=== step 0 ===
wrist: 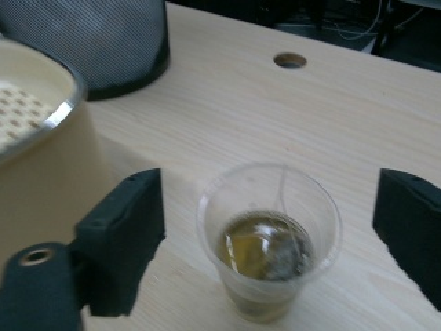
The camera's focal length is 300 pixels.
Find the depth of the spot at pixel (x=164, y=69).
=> It's roughly 421 millimetres from the lens.
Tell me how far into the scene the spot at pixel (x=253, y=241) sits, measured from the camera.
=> I'd say 173 millimetres.
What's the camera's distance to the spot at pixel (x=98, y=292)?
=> Somewhere near 69 millimetres.
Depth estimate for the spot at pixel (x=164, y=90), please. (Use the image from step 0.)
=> 392 millimetres or so.
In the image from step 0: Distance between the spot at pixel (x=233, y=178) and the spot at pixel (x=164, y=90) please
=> About 257 millimetres apart.
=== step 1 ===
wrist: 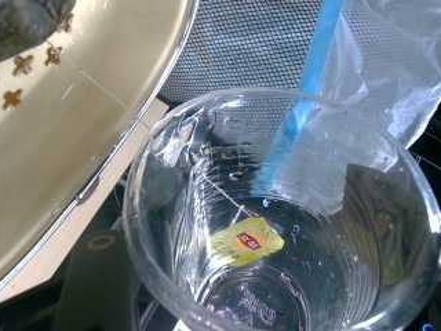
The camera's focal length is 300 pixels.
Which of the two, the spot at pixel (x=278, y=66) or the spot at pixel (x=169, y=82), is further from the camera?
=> the spot at pixel (x=169, y=82)
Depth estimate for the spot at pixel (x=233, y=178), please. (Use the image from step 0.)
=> 171 millimetres from the camera.
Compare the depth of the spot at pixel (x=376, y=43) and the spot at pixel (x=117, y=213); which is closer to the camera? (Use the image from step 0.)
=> I'd say the spot at pixel (x=117, y=213).
